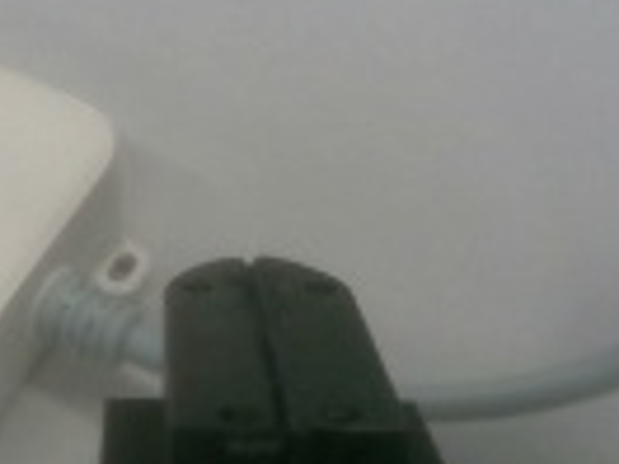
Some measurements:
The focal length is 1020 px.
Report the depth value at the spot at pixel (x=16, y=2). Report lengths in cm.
Maybe 24.4 centimeters.
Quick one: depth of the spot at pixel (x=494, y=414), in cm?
It's about 18.3 centimeters away.
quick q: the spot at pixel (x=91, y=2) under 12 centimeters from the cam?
No.
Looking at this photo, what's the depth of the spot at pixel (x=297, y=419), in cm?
Its depth is about 8.2 centimeters.
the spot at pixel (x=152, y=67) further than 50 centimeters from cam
No.
